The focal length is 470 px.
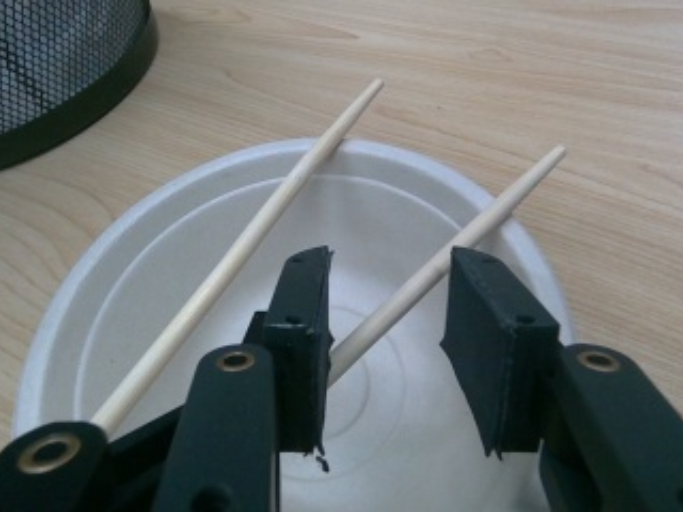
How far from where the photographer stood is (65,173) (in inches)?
9.06

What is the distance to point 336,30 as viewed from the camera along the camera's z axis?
27.2cm

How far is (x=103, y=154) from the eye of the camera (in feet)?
0.771

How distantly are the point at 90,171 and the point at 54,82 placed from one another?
0.146 ft

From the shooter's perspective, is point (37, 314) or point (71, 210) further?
point (71, 210)

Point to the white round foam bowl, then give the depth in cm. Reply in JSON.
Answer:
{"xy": [146, 278], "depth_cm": 14.3}

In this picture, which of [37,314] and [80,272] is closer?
[80,272]

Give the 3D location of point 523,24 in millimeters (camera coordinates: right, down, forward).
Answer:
(102, -129, 255)

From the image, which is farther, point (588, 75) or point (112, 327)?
point (588, 75)

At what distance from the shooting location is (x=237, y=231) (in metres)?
0.155

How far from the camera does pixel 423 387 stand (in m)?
0.151

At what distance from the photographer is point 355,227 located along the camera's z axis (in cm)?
15.9

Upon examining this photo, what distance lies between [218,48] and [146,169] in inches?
3.92

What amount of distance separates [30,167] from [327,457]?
0.682ft

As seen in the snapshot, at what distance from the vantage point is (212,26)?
0.955ft

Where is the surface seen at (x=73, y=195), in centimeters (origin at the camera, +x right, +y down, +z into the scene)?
(-12.7, -2.9, 22.1)

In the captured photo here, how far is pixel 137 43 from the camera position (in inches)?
10.28

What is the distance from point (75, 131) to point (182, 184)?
13.9 cm
